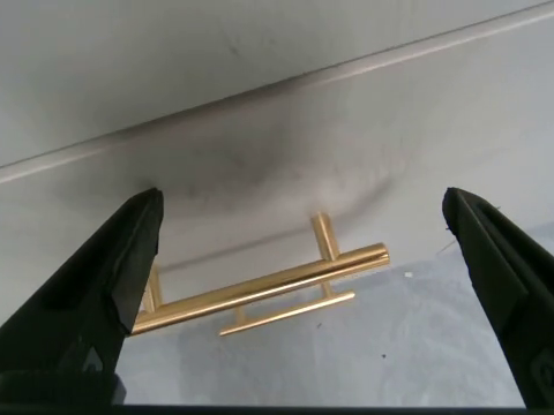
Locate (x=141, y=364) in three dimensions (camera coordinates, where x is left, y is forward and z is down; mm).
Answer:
(226, 625, 263)

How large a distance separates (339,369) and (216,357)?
198 millimetres

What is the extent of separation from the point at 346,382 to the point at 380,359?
2.46 inches

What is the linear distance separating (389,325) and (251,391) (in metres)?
0.240

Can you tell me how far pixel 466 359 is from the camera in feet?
1.853

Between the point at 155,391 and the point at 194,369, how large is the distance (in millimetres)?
72

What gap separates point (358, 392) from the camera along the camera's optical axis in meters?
0.571

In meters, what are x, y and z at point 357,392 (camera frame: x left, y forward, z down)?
(-0.122, 0.571, 0.283)

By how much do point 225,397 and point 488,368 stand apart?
40.1cm

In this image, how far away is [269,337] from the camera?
610 millimetres

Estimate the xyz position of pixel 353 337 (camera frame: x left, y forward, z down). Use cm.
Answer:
(-12.1, 59.2, 20.5)

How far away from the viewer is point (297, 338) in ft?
1.978

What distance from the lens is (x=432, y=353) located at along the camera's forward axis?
1.874ft

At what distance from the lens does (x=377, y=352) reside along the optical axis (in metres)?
0.581

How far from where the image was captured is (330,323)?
1.977 feet

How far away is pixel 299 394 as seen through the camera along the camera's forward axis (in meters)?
0.577

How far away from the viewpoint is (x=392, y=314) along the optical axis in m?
0.594
